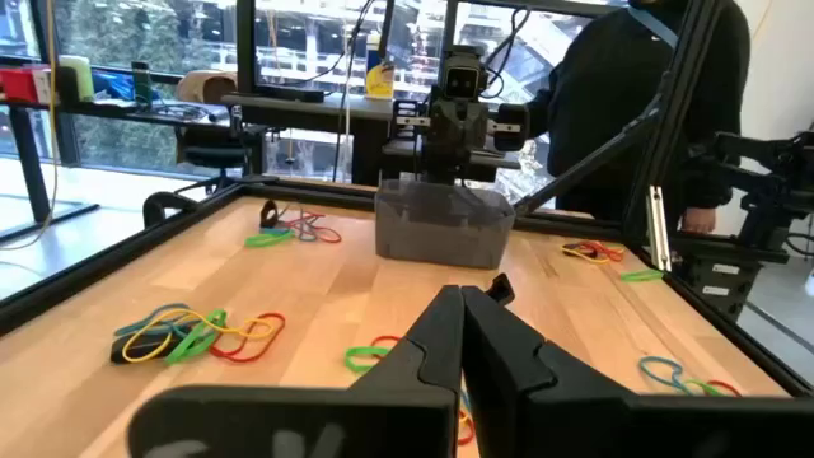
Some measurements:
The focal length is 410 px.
Question: What is the maximum extent of the small dark grey rectangular bin?
Answer: 7.0 inches

Question: In the real world, how wide is the small dark grey rectangular bin?
Answer: 4.3 inches

Question: Along the viewing direction, how far away is the small dark grey rectangular bin?
Answer: 21.7 inches

